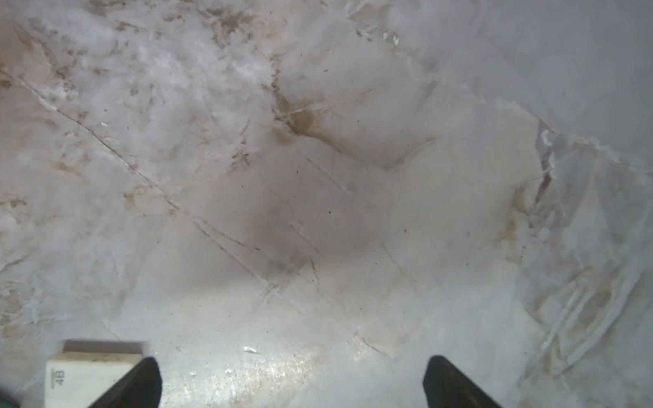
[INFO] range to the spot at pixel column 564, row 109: 16.5 cm.
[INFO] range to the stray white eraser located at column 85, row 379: 12.2 cm.
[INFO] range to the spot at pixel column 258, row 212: 14.4 cm.
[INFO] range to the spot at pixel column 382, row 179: 15.2 cm.
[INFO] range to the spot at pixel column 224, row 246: 14.1 cm.
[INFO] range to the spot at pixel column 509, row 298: 16.1 cm.
